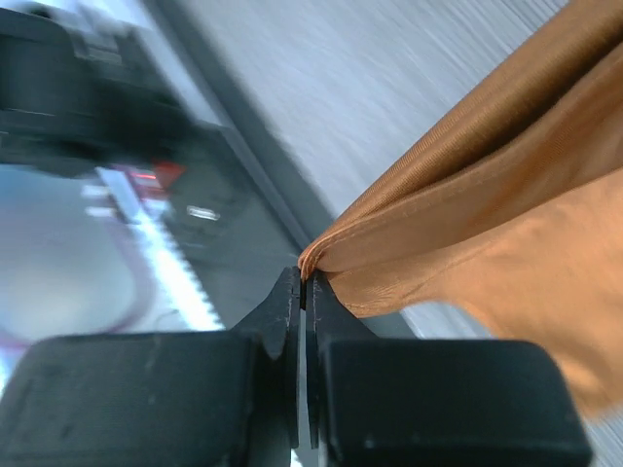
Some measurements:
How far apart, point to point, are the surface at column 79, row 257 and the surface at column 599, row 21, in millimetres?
~447 mm

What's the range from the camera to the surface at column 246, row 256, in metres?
~0.305 m

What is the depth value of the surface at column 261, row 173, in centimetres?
~29.1 cm

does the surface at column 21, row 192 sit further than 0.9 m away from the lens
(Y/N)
N

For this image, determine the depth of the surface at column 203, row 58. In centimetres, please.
~30.1 cm

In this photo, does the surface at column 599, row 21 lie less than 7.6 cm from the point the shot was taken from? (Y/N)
N

